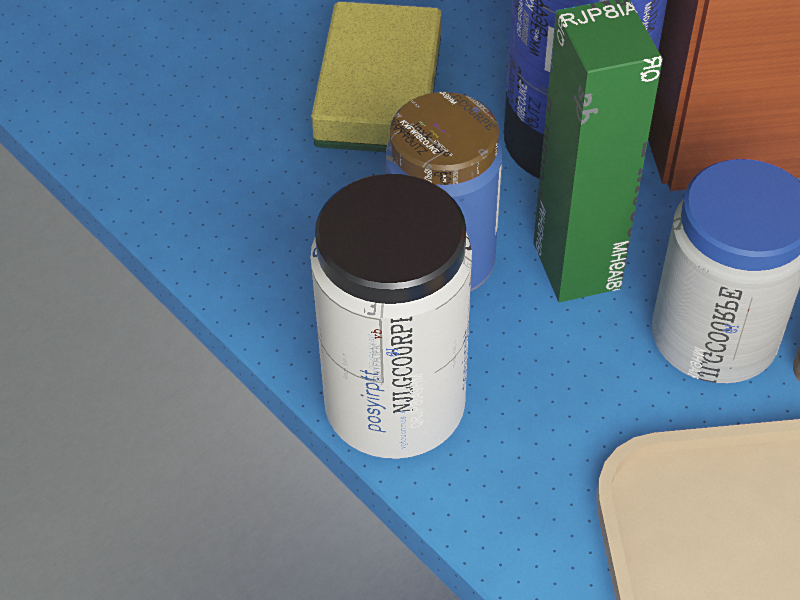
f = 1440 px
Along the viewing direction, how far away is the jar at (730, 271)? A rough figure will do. 72 cm
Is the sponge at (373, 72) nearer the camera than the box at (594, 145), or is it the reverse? The box
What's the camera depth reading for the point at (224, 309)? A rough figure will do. 84 cm
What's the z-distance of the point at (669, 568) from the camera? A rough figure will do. 73 cm
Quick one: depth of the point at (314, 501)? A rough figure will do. 181 cm
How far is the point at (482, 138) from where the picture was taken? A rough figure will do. 76 cm
